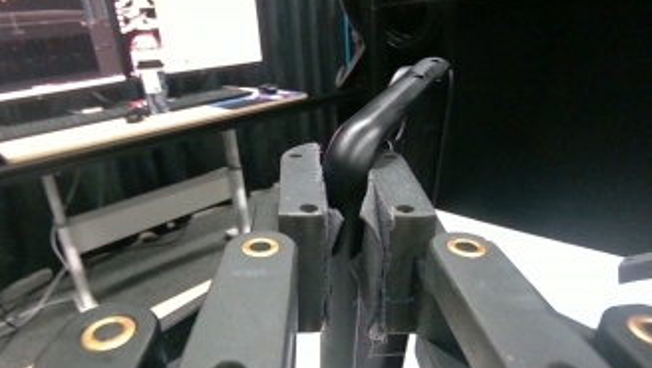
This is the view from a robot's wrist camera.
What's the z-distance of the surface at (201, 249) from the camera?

209.1 cm

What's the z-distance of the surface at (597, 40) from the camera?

111.6 cm

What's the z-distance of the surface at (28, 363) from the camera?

144.5 cm

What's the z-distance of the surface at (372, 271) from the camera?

9.3 cm

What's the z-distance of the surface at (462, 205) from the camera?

156.3 cm

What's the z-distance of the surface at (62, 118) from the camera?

145.4 cm

